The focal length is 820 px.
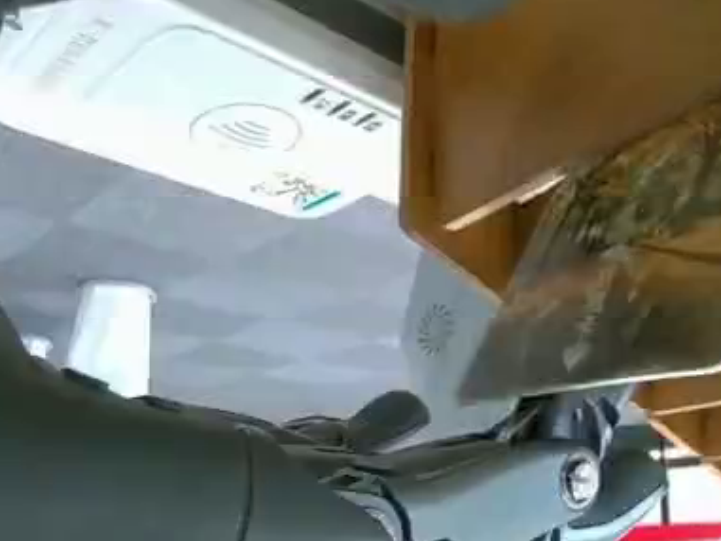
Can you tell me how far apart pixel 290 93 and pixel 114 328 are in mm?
2632

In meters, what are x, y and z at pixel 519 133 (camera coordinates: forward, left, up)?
(0.163, -0.033, 0.028)

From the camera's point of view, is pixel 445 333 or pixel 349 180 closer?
pixel 349 180

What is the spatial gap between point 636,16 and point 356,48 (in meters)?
0.082

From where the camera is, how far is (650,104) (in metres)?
0.133

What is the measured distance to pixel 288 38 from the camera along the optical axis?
19.6 cm

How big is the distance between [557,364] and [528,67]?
74mm

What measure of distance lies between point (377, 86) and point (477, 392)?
10.6 centimetres

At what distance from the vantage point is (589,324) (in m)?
0.114

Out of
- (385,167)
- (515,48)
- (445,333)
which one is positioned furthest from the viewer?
(445,333)

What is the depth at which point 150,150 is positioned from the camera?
24.2cm

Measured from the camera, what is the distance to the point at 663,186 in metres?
0.120

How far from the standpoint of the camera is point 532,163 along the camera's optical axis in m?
0.158

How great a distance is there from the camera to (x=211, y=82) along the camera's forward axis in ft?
0.685

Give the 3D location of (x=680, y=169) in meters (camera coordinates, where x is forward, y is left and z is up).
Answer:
(0.119, -0.049, 0.016)

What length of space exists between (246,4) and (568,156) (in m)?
0.085

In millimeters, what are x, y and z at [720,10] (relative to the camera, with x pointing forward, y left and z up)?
(123, -57, 42)

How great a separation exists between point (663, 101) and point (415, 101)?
71 mm

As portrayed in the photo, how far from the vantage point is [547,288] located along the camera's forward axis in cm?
13.2

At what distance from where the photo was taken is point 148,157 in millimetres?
247

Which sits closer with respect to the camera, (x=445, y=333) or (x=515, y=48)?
(x=515, y=48)

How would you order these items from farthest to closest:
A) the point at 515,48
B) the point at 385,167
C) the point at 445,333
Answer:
1. the point at 445,333
2. the point at 385,167
3. the point at 515,48
